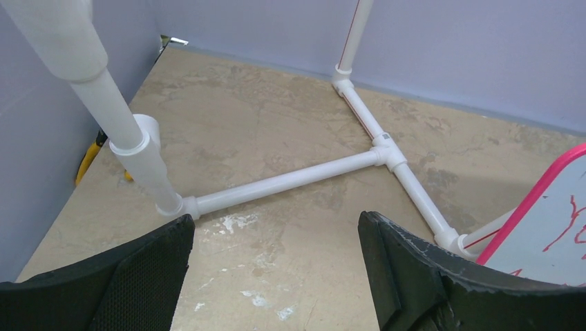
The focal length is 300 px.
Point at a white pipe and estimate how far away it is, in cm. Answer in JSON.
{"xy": [253, 191], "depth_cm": 43.1}
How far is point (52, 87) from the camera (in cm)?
38.6
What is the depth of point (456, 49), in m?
0.58
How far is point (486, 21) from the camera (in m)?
0.53
